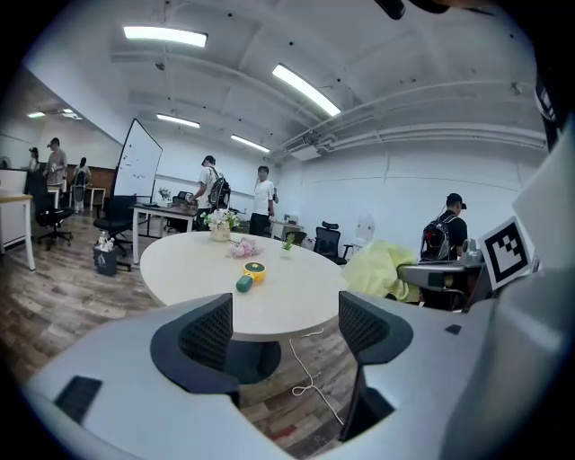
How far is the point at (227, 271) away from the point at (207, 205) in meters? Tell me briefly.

approx 1.63 meters

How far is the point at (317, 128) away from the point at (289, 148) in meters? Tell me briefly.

approx 1.11 meters

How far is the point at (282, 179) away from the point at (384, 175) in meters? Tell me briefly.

approx 4.08 meters

